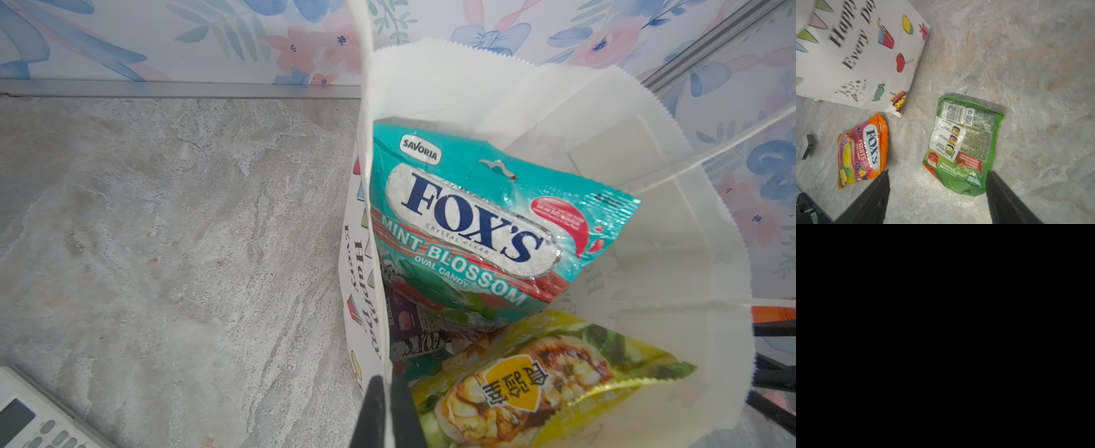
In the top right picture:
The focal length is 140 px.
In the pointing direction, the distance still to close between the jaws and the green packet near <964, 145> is 126 mm.
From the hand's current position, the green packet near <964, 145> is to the right.
